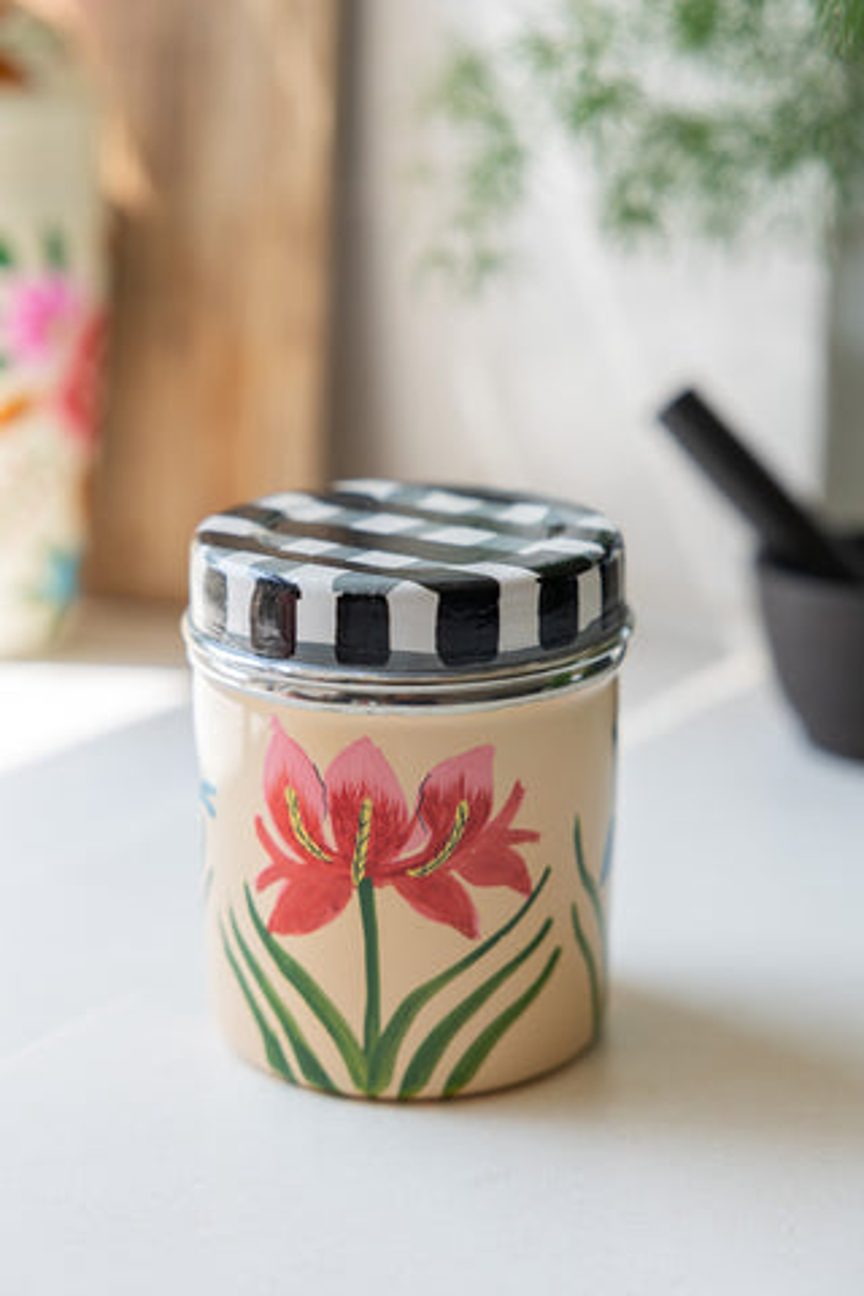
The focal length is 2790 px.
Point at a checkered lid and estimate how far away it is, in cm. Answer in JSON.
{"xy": [406, 581], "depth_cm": 55.9}
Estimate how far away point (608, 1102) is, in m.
0.607
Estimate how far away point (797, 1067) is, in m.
0.625
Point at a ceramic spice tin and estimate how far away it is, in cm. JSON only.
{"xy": [409, 784], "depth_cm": 56.7}
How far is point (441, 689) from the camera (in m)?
0.562
